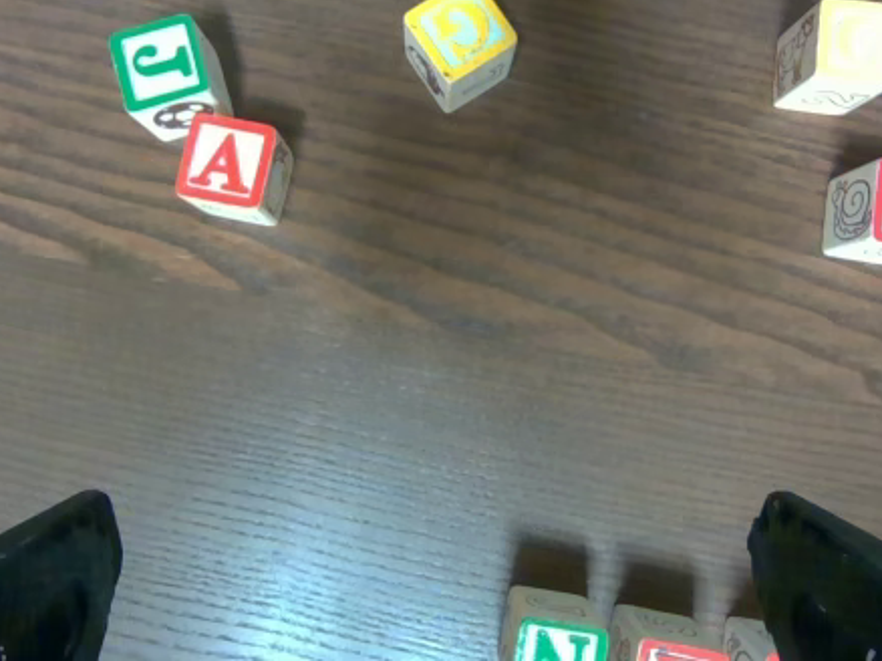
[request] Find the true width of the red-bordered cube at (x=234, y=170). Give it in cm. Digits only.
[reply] 3.6
